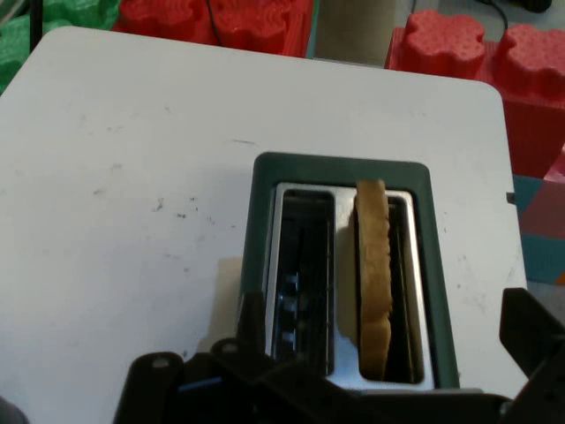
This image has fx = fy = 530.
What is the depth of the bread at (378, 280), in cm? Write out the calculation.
True span ≈ 1.6 cm
Edges: (359, 280), (390, 280)
Span in the image = 390 − 359 = 31 px
Distance from the camera = focal length × true span / span in the image = 530 × 1.6 / 31 = 27.4 cm
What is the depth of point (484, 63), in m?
0.866
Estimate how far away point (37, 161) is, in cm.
57.8
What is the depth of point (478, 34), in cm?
85.9
